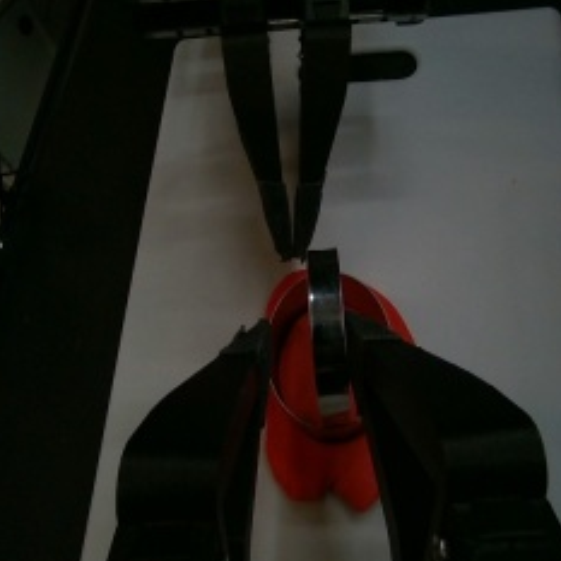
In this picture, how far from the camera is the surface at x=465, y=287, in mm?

Approximately 206 mm.

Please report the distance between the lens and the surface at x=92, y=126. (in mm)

Approximately 284 mm.

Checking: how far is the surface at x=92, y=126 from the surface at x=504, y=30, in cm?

Approximately 30.4 cm.

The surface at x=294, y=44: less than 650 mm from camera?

Yep.

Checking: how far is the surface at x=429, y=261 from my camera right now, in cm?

Approximately 21.4 cm.

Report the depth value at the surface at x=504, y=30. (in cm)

Approximately 26.4 cm.

